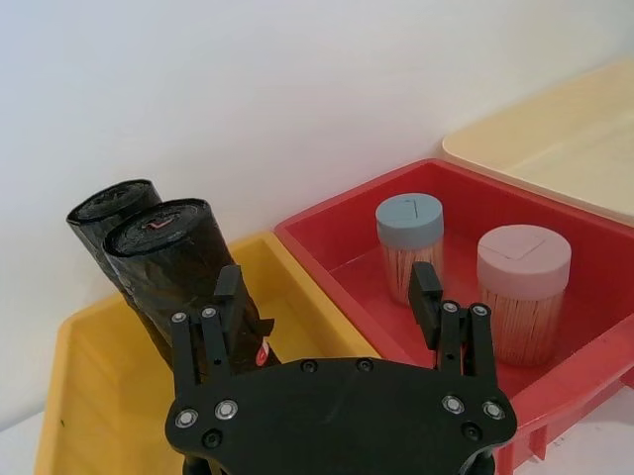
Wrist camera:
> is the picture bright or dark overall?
fairly bright
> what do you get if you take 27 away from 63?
63 minus 27 is 36.
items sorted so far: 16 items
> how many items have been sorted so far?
16 items
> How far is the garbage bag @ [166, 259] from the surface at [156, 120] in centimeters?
17.0 cm.
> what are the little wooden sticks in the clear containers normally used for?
they're normally used for picking food out of your teeth or holding small bites of food.
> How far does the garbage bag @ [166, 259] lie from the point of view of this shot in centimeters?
16.1 cm.
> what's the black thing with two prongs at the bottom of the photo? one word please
gripper
